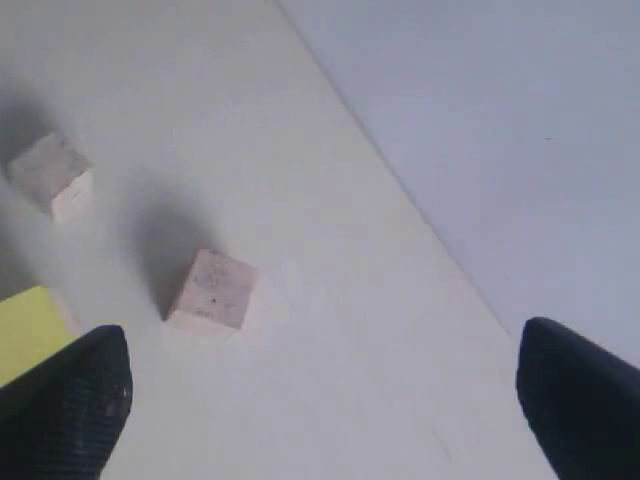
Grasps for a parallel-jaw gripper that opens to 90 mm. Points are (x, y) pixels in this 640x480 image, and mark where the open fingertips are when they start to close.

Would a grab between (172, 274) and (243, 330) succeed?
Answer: Yes

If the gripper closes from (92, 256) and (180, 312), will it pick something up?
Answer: No

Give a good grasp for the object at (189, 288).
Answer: [[166, 282], [251, 312]]

